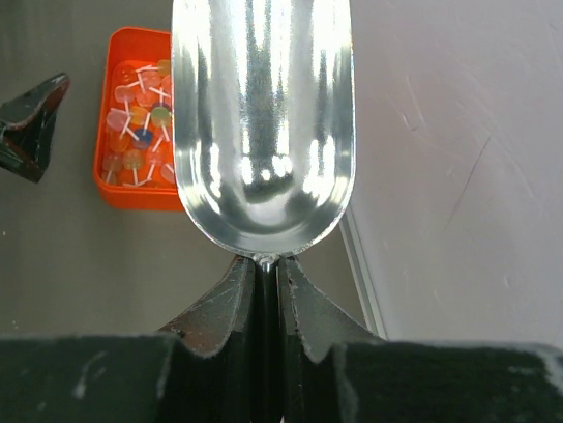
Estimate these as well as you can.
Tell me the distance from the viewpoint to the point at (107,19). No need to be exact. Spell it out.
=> Four hundred eighty-four millimetres.
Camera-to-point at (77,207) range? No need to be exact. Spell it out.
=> Four hundred ten millimetres.
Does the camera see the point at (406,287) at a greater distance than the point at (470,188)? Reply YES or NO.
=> YES.
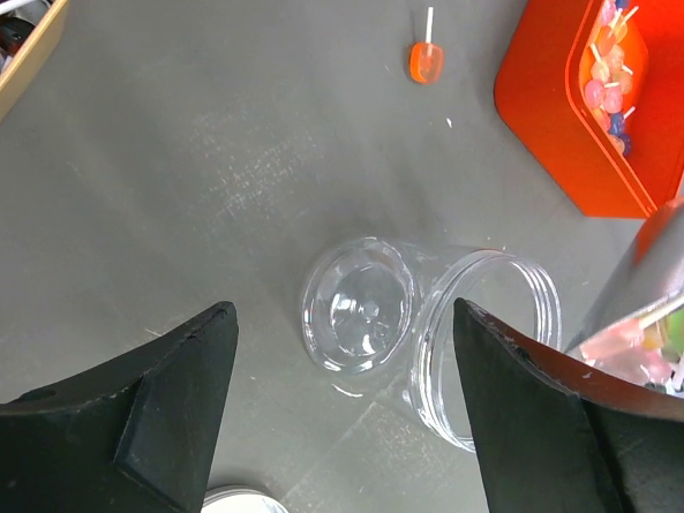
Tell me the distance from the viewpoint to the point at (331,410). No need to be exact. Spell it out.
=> Two hundred sixty-three millimetres.
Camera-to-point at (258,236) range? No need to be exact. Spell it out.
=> Two hundred twenty-four millimetres.
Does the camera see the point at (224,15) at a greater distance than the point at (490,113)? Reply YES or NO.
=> NO.
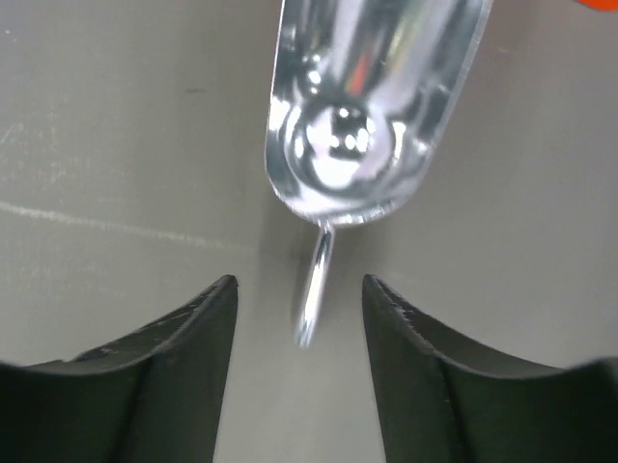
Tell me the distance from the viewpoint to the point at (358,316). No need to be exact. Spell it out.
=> One hundred eighty-six millimetres.
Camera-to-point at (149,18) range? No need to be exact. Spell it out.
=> One hundred fifty-one millimetres.
